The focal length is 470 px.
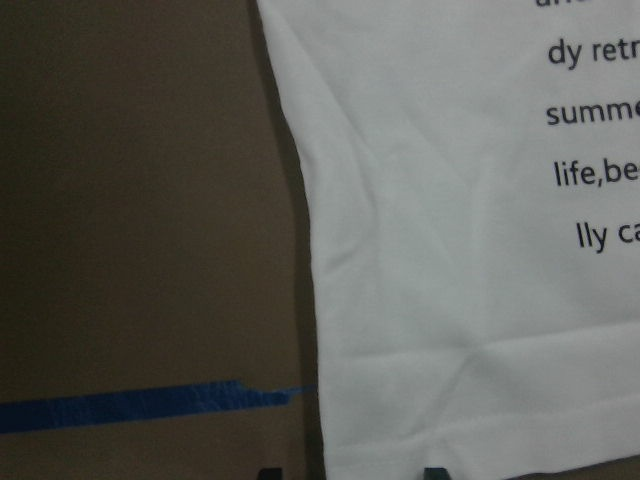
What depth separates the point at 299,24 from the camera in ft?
0.536

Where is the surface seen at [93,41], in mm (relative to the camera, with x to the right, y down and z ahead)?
(-78, -69, 160)

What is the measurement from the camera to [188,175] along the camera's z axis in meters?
0.159

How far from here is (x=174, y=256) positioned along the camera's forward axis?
0.158 meters

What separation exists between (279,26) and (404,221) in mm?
81

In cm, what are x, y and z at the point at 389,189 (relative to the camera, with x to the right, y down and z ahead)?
(2.4, -1.9, 16.2)

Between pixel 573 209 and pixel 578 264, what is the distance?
2.0 cm

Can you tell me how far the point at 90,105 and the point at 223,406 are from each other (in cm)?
11.2

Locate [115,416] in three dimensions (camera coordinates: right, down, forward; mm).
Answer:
(-68, 57, 153)

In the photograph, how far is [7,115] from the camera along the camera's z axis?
15.6 cm

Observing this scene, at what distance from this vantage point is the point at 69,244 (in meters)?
0.155

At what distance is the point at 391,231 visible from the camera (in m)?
0.161

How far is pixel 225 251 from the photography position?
159 millimetres

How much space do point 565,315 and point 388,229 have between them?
70mm

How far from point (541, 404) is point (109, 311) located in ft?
0.497

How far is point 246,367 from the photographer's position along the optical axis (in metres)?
0.157

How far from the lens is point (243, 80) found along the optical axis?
6.40 inches

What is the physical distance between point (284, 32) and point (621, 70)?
125 mm
